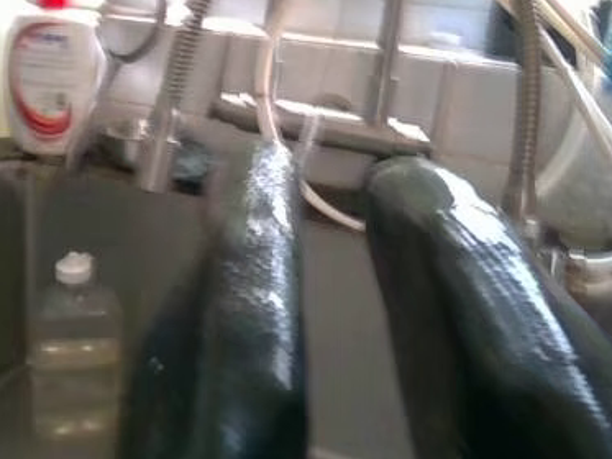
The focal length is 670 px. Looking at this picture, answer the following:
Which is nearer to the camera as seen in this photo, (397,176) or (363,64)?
(397,176)

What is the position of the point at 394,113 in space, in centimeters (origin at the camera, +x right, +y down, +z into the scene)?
(6.9, -9.1, 52.3)

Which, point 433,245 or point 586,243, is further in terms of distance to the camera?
point 586,243

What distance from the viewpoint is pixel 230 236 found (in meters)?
0.07

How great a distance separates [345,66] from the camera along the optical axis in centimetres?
55.3

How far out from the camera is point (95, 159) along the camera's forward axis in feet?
1.95

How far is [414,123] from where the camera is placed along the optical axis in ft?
1.72

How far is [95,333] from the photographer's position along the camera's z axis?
0.56 meters

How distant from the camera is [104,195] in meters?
0.59

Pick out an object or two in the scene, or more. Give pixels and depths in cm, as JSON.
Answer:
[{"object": "bottle", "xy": [74, 345], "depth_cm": 56.0}]

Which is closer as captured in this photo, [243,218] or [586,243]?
[243,218]

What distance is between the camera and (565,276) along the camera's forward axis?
0.39 meters

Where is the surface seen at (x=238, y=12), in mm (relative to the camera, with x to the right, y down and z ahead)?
(-66, -216, 641)

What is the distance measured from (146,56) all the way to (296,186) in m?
0.54

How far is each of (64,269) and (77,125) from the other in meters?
0.14

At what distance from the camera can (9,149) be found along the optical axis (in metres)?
0.61

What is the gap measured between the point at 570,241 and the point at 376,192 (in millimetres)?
464

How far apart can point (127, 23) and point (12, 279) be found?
265mm
